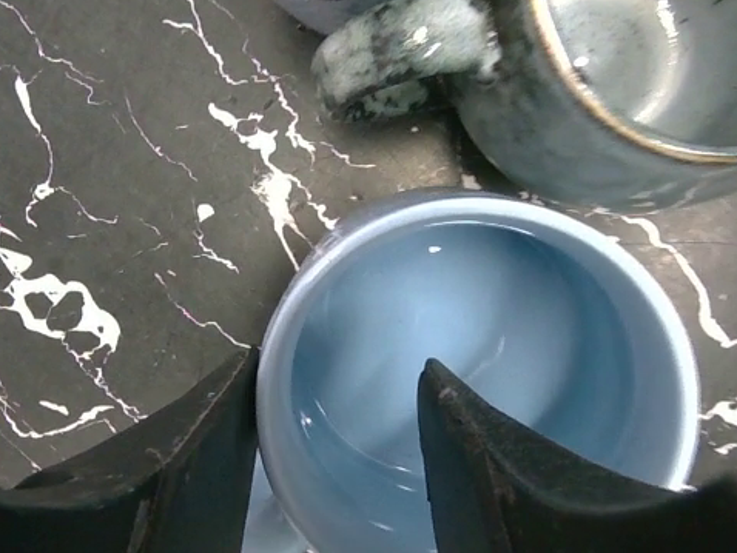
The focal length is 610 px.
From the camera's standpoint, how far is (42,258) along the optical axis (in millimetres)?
208

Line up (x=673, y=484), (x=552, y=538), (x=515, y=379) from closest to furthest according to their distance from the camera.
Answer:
(x=552, y=538)
(x=673, y=484)
(x=515, y=379)

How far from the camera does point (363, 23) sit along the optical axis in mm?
127

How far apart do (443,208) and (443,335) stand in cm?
7.8

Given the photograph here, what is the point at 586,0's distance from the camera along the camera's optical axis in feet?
0.625

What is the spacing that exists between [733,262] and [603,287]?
100mm

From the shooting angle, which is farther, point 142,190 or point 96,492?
point 142,190

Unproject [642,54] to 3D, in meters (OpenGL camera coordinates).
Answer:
(0.085, 0.069, -0.192)

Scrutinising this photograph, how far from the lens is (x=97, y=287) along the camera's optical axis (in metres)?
0.209

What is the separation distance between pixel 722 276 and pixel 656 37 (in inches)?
3.19

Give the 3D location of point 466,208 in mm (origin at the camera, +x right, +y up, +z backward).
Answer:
(19, 13, -122)

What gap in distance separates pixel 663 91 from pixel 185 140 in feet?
0.508

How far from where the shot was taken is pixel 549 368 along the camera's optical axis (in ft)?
0.590

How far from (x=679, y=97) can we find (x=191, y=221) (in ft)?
0.529

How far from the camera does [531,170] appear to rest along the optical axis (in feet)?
0.497

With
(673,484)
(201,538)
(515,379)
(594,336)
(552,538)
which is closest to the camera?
(552,538)

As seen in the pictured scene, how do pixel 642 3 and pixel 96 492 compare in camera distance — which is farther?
pixel 642 3

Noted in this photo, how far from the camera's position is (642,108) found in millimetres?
194

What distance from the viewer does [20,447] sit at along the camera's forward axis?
0.215 m

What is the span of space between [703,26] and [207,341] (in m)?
0.186

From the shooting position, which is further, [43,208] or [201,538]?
[43,208]

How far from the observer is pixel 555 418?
17.7 cm

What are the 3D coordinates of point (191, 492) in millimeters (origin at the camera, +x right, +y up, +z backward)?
(-25, -31, -85)
